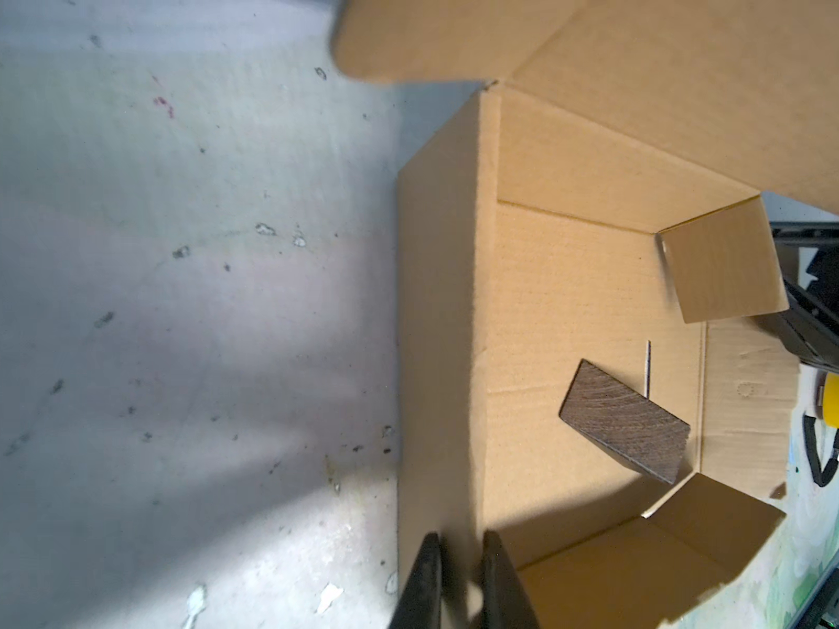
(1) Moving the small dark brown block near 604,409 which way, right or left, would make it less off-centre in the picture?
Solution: left
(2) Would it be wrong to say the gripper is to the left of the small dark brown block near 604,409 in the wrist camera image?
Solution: no
